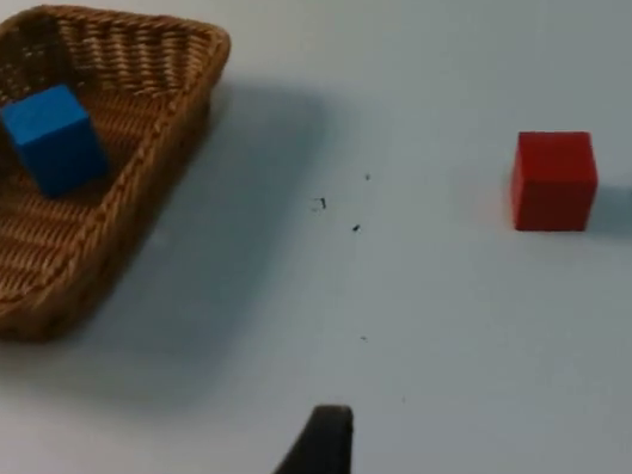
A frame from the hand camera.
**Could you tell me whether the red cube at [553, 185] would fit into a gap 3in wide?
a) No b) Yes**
b

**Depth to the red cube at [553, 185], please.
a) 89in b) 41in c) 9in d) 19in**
d

